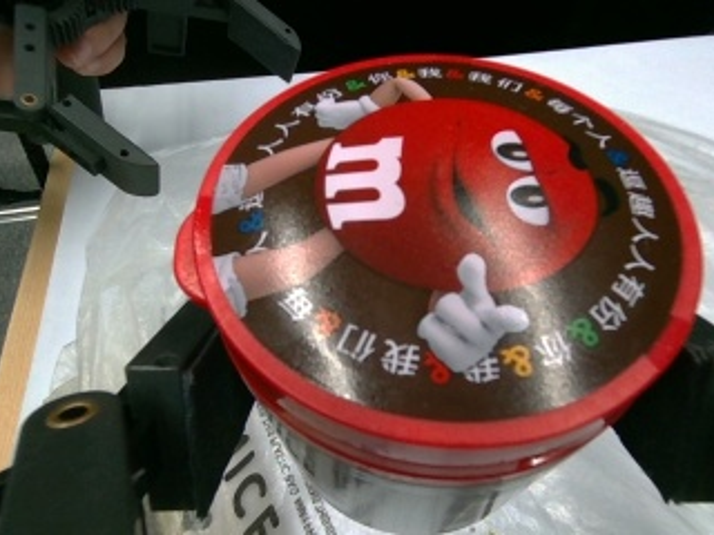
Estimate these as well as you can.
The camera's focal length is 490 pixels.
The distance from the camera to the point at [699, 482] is 6.3 cm.
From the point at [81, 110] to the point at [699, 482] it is 20.5 cm.
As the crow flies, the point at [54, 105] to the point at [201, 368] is 15.9 cm.
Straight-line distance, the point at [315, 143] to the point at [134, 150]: 14.6 cm.
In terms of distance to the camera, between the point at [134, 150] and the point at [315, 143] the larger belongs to the point at [134, 150].
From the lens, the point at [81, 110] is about 17.9 cm away.
